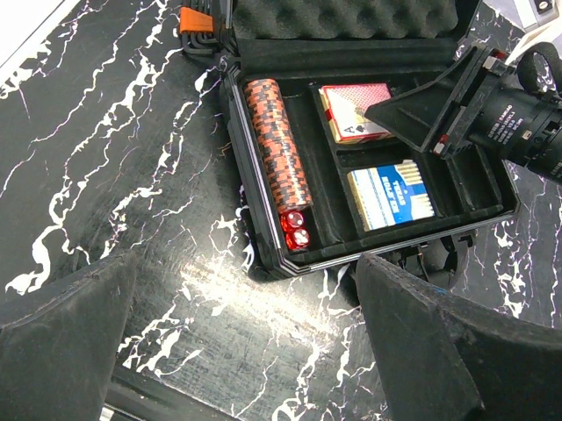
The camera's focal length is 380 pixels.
Input: Guess how far the case at column 272, row 264 is from the lens.
Output: I'd say 0.343 meters.
Input: Tell me how far into the scene point column 230, row 360 sits, measured from the camera.
Output: About 0.341 meters.
Input: Which is the closer of the two, point column 361, row 141 or point column 198, row 305?
Output: It looks like point column 198, row 305 is nearer.
Input: Where along the depth axis is point column 133, row 152, counting from the camera?
Output: Roughly 0.358 meters from the viewpoint.
Input: depth of point column 359, row 93
Output: I'd estimate 0.441 meters.
Input: What distance is there between the case at column 272, row 264 and point column 78, row 54?
Output: 0.283 meters or so.
Input: What's the distance to point column 125, row 216 from the camera position?
Output: About 0.339 meters.
Input: What's the depth to point column 78, row 54?
Output: Looks like 0.363 meters.
